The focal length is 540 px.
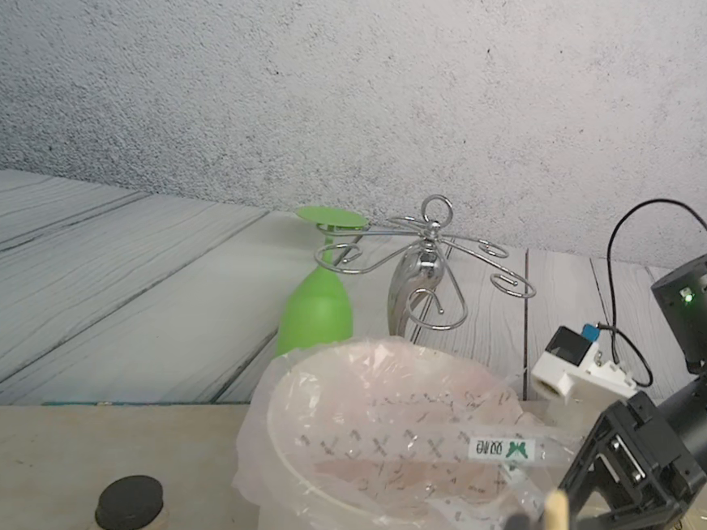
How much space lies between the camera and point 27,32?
2.052ft

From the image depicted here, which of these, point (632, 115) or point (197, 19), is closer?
point (197, 19)

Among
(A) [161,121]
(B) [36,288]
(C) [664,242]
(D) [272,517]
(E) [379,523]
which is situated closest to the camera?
(E) [379,523]

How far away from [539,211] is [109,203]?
521mm

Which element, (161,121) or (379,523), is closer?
(379,523)

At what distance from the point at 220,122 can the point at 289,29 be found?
0.407 feet

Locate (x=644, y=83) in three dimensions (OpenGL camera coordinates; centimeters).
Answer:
(41.7, 24.8, -69.7)

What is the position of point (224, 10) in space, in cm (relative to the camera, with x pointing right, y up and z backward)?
(-12.3, 24.9, -62.5)

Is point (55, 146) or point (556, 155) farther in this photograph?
point (556, 155)

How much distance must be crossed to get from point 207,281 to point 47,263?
146 millimetres

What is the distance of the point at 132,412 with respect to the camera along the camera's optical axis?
759mm

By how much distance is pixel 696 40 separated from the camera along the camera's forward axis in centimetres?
67.5

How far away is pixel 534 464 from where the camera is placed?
1.273 feet

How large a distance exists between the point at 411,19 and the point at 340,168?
191 millimetres

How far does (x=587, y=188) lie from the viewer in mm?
766

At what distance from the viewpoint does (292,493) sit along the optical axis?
35.2cm

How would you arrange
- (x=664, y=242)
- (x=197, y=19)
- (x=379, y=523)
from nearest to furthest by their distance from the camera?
(x=379, y=523), (x=197, y=19), (x=664, y=242)

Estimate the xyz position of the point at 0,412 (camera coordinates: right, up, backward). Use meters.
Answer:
(-0.346, -0.141, -0.740)

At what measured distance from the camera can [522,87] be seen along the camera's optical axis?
68.6cm

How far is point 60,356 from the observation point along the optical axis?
75.0 centimetres

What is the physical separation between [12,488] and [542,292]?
2.090 feet

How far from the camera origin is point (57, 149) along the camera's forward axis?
2.214ft

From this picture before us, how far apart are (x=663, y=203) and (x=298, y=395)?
2.206 ft
